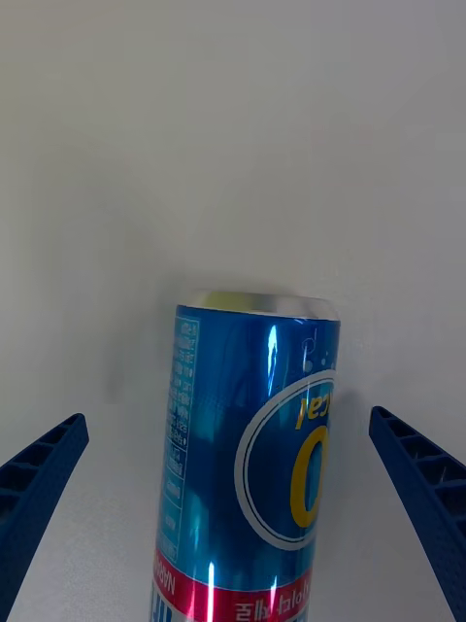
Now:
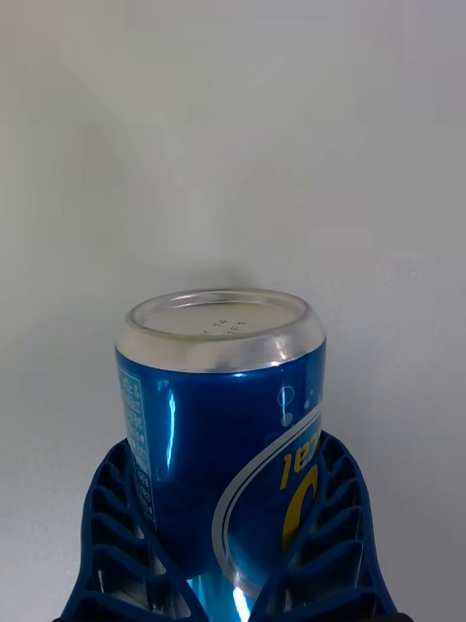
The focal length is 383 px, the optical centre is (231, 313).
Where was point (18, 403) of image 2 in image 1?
[43, 385]
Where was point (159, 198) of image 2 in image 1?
[191, 180]
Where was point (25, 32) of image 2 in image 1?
[67, 26]
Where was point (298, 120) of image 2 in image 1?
[325, 107]
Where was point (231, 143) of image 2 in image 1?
[261, 128]
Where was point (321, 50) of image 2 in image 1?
[346, 43]
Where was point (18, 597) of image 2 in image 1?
[34, 594]
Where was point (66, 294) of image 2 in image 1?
[96, 274]
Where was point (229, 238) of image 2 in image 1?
[259, 218]
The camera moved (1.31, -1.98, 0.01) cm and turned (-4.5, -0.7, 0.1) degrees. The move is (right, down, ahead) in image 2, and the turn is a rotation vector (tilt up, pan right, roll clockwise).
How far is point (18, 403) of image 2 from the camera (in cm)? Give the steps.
Match in image 1: (43, 385)
Lens distortion: small
With the camera's turn undone = (43, 385) rotated by (4.5, 0.7, -0.1) degrees = (51, 354)
Disparity in y = 354 - 403 = -49 px
Pixels from centre = 354 - 313 = 41 px
Depth = (focal length × move down - pixels from centre × move ahead) / disparity = (383 × (-1.98) - 41 × 0.01) / (-49) = (-758.34 - 0.41) / (-49) = -758.75 / (-49) = 15.5 cm
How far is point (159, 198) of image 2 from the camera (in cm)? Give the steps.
Match in image 1: (191, 180)
Lens distortion: small
With the camera's turn undone = (191, 180) rotated by (4.5, 0.7, -0.1) degrees = (194, 146)
Disparity in y = 146 - 198 = -52 px
Pixels from centre = 146 - 313 = -167 px
Depth = (focal length × move down - pixels from centre × move ahead) / disparity = (383 × (-1.98) - (-167) × 0.01) / (-52) = (-758.34 - (-1.67)) / (-52) = -756.67 / (-52) = 14.6 cm
